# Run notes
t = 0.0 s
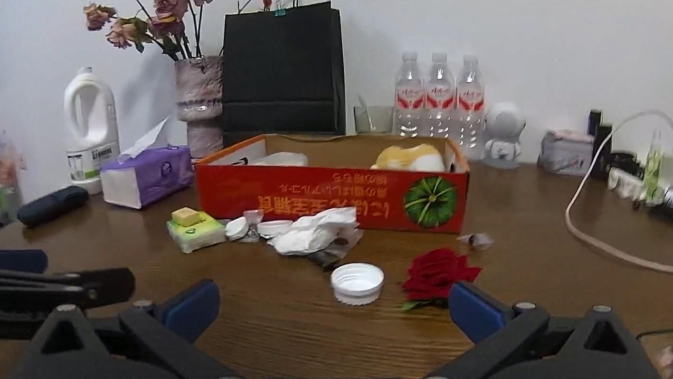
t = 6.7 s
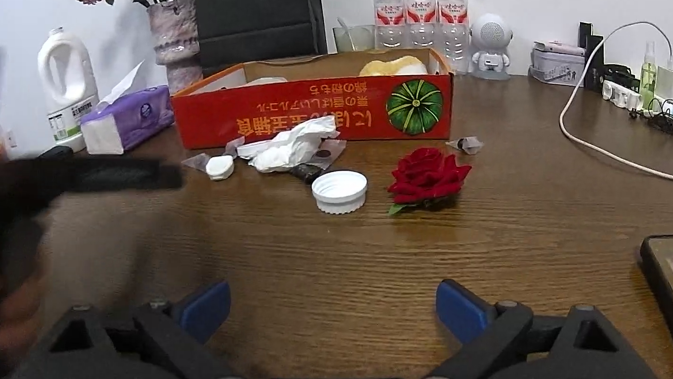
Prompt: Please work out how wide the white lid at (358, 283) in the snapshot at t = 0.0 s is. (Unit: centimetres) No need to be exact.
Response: 4

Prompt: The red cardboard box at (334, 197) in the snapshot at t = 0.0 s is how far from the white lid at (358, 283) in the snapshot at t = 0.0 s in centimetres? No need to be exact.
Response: 14

